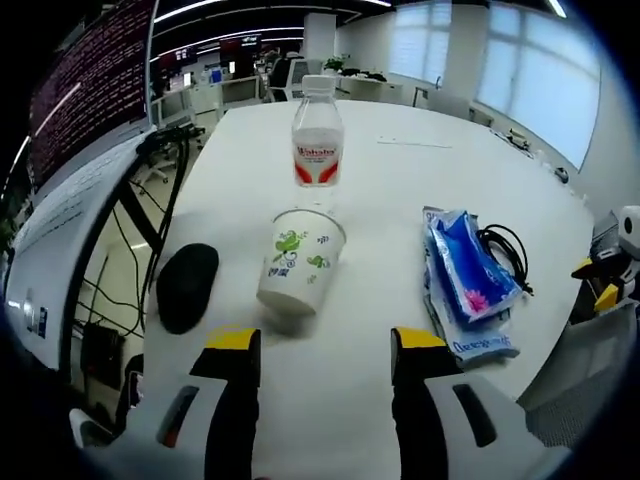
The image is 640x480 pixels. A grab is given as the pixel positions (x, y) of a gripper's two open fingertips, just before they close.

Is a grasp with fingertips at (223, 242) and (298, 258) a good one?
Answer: No

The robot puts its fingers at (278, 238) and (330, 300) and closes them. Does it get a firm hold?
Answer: No

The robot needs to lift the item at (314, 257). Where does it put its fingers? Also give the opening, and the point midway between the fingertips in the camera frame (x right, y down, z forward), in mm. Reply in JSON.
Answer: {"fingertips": [[258, 258], [347, 274]], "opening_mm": 82, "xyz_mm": [-22, 25, 185]}

